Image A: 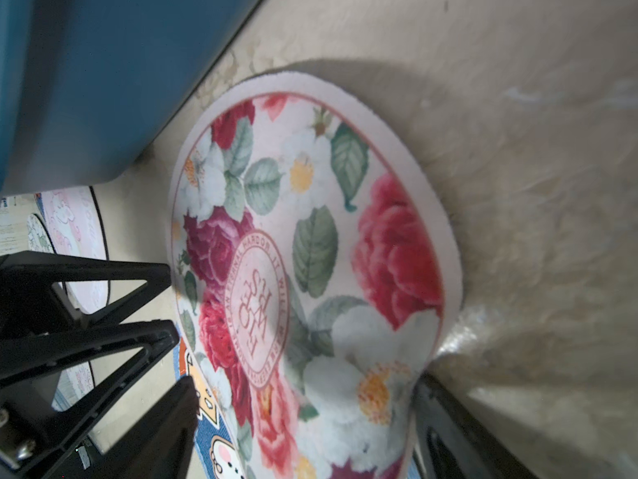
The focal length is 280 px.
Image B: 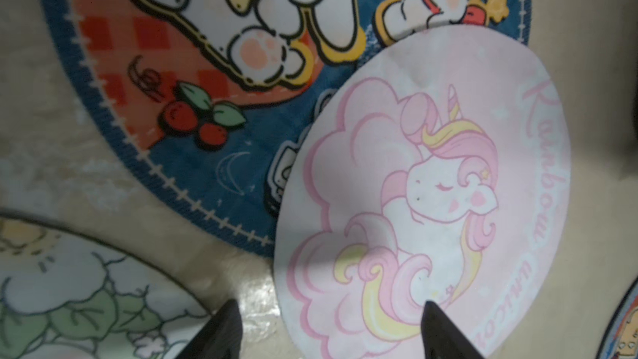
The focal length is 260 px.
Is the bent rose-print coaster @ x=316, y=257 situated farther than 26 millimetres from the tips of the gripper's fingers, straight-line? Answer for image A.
yes

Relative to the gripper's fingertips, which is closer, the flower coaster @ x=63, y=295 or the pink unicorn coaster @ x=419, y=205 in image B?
the pink unicorn coaster

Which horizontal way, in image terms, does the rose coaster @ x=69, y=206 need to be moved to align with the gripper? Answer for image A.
right

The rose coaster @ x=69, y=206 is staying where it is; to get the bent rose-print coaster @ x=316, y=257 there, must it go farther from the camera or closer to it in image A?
farther

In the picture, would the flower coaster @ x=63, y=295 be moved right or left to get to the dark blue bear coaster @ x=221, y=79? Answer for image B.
right

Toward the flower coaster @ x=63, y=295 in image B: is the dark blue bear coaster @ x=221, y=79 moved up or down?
down

